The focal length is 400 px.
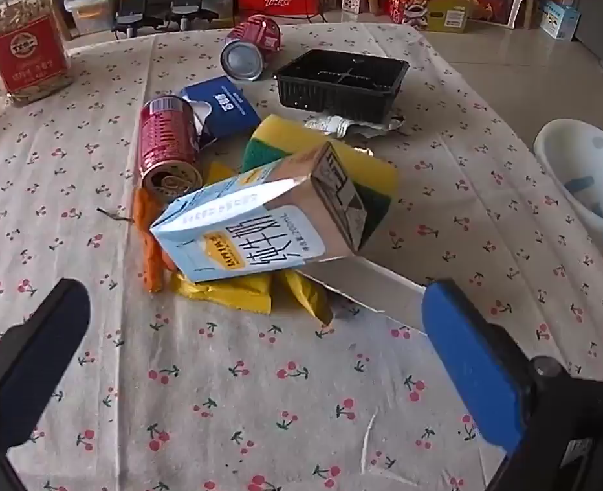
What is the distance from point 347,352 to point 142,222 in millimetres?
171

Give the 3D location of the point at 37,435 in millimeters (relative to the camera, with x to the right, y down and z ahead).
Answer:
(-158, 130, 191)

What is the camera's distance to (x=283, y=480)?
202 millimetres

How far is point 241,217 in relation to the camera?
0.196 meters

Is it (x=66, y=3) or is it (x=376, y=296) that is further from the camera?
(x=66, y=3)

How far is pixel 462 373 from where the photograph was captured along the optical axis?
0.091 meters

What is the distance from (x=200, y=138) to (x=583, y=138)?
513 millimetres

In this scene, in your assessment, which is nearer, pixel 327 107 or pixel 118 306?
pixel 118 306

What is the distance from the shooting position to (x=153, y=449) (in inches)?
7.96

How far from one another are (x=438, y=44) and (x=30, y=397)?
1395 millimetres

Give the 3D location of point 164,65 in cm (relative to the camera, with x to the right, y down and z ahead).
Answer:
(-16.5, -21.5, 42.5)

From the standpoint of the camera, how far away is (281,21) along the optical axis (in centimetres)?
116.7

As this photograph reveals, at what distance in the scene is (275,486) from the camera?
7.85 inches

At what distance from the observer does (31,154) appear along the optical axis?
327 mm

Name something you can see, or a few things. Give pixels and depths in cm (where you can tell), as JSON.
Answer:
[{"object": "black plastic tray", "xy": [343, 83]}, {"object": "cherry-print cloth", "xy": [207, 411], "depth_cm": 22.3}, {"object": "yellow wrapper", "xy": [244, 292], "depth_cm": 25.4}, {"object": "red-labelled jar", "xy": [25, 42], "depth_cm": 31.8}, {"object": "yellow-green sponge", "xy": [363, 171], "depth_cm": 22.0}, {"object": "tipped milk carton", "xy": [244, 231], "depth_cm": 20.5}]

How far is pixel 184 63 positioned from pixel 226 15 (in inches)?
35.39

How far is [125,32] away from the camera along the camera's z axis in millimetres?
985

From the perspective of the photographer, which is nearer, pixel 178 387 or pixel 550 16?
pixel 178 387
